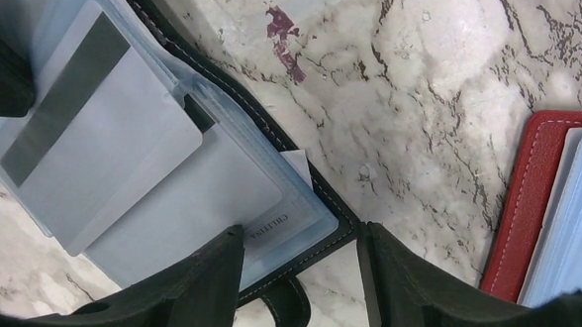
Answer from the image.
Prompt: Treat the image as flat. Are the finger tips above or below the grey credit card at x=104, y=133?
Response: below

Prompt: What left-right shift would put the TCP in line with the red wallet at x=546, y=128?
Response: right: 8.2cm

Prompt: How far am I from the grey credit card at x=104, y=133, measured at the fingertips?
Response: 7.8cm

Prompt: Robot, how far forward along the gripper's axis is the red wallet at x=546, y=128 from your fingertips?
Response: 1.4cm

